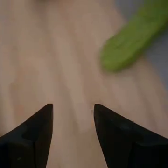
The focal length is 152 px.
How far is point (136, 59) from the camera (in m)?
0.187
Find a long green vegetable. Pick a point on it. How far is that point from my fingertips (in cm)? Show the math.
Where the fingertips would meet: at (76, 112), depth ≈ 11.0 cm
Long green vegetable: at (141, 34), depth ≈ 16.6 cm
Forward = object depth - fingertip depth = 16.6 - 11.0 = 5.6 cm
Right of the fingertips ≈ 7.7 cm
Down from the fingertips ≈ -7.5 cm
Total distance = sqrt(forward^2 + right^2 + down^2) = sqrt(5.6^2 + 7.7^2 + (-7.5)^2) = 12.1 cm
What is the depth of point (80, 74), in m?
0.209
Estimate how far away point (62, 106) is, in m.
0.209
